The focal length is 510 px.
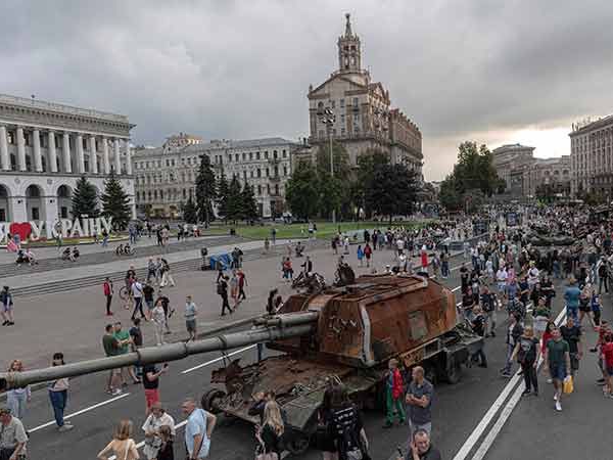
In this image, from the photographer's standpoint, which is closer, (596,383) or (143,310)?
(596,383)

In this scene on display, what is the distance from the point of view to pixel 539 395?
10.3 m

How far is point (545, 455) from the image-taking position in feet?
25.7

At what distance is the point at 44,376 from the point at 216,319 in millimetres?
13657

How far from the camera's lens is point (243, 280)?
22.6 metres

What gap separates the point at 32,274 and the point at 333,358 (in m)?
28.7

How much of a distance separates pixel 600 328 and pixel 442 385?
11.5ft

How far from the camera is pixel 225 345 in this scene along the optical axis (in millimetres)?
7968

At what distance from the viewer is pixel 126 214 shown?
219 feet

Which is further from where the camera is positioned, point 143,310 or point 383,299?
point 143,310

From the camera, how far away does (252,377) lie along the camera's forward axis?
31.3 feet

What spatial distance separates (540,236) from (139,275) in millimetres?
24484

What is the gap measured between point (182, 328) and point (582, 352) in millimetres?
12715

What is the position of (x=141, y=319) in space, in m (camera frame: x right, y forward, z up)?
(-6.40, 20.12, -3.48)

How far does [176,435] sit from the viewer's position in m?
9.47

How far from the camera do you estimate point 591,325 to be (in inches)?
627

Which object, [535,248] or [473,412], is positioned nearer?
[473,412]

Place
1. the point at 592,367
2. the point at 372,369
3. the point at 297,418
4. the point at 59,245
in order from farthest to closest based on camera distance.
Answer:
1. the point at 59,245
2. the point at 592,367
3. the point at 372,369
4. the point at 297,418

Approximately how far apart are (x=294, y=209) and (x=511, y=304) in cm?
5546

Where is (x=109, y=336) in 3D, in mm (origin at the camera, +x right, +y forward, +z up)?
(-4367, 11556, -2378)

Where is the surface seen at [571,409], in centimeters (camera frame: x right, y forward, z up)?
(512, 957, -346)

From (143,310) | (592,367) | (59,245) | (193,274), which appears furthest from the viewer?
(59,245)

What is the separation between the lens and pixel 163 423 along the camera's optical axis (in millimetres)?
7156
